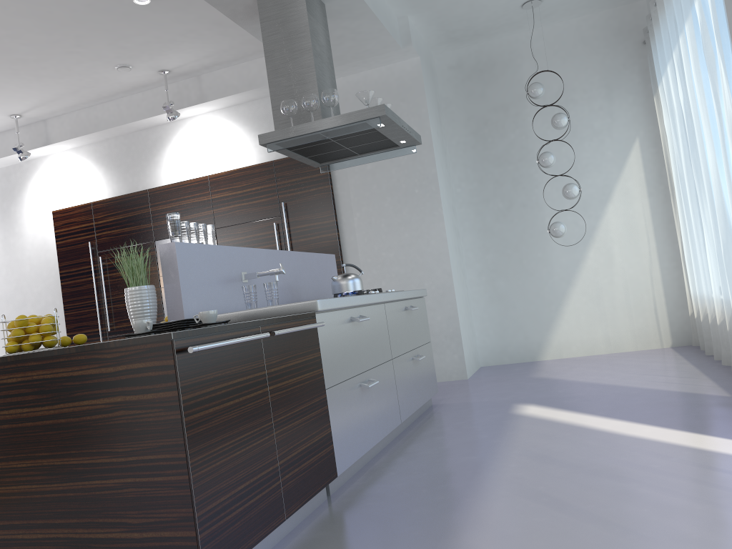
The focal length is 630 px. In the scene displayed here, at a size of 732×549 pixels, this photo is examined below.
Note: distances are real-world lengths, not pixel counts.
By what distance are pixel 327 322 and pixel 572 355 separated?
170 inches

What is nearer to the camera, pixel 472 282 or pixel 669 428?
pixel 669 428

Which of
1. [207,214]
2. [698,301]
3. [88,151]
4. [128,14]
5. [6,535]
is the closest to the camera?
[6,535]

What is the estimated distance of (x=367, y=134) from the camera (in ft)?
14.7

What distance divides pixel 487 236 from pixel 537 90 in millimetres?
1634

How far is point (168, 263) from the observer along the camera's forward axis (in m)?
3.19

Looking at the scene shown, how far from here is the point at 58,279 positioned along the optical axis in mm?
7699

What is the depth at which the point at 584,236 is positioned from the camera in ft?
21.6

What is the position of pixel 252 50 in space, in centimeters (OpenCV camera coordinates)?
(-112, -222, 628)

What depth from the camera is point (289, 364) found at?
8.55ft

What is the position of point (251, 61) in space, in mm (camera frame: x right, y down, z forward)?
(-1181, -2196, 6524)

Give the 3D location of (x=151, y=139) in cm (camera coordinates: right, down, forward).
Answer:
(-246, -155, 727)

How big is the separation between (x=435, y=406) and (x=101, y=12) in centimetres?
415

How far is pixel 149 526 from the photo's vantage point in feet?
6.35

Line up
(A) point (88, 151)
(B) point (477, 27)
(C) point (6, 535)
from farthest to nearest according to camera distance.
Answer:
(A) point (88, 151)
(B) point (477, 27)
(C) point (6, 535)

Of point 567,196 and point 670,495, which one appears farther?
point 567,196

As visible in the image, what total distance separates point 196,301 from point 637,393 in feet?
9.74

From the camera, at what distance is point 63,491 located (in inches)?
80.3

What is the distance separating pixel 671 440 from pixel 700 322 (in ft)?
9.99

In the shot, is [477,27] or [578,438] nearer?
[578,438]

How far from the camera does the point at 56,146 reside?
7437 mm

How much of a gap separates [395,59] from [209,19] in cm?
182

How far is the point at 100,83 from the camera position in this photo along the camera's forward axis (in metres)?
6.55
